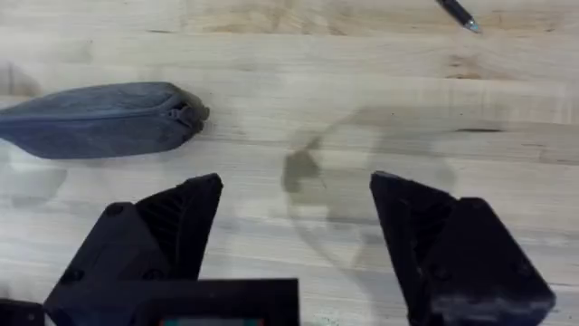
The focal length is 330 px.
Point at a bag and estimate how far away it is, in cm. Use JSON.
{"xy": [136, 118], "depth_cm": 35.0}
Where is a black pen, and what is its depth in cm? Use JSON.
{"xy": [465, 18], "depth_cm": 36.8}
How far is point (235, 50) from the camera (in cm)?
40.9
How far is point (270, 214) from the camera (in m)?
0.42
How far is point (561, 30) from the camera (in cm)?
36.4
